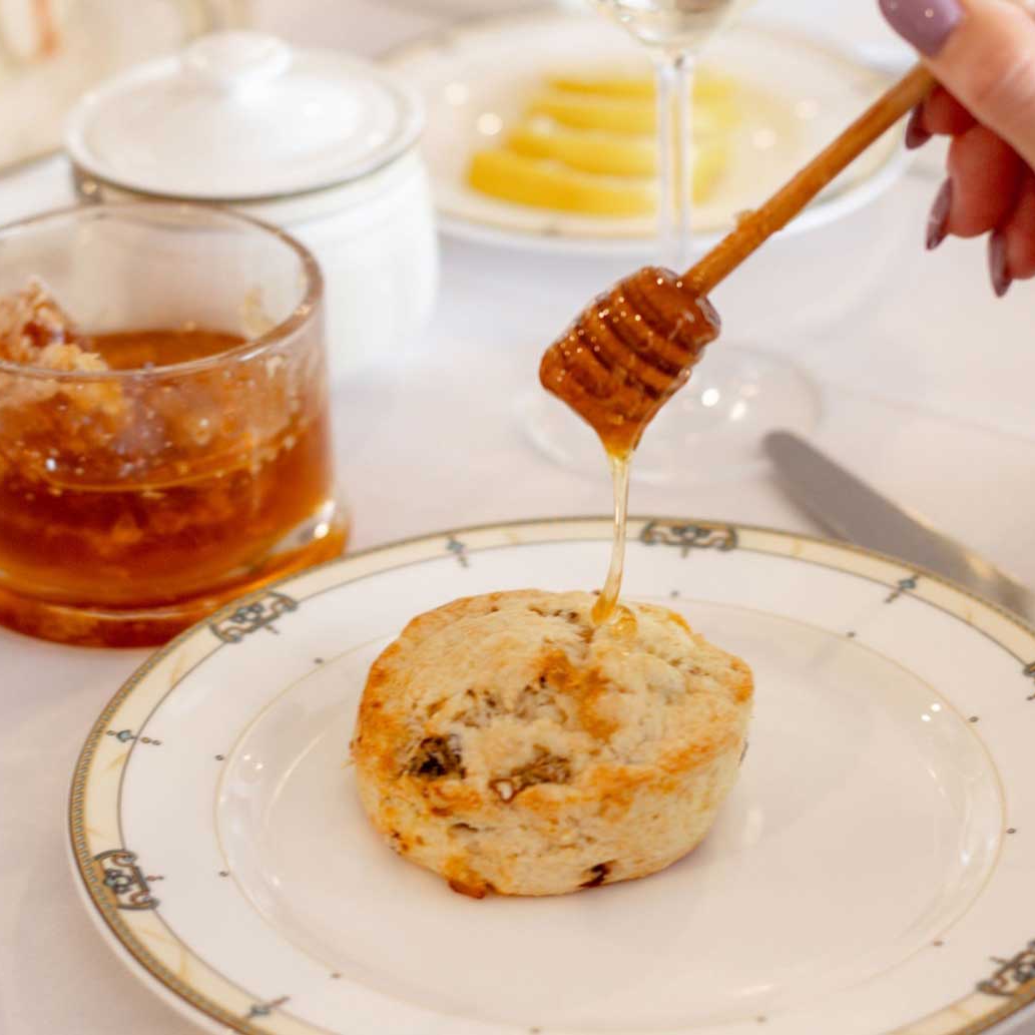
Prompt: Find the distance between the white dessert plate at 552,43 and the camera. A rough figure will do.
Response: 79cm.

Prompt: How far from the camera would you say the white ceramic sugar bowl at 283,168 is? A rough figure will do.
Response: 60cm.

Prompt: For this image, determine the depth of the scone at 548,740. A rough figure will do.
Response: 47cm.

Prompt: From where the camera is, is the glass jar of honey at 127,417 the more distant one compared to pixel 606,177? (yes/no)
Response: No.

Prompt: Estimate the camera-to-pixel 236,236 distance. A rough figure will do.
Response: 58cm.

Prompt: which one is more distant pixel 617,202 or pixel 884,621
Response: Pixel 617,202.

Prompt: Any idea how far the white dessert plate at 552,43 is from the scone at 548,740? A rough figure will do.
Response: 37cm.

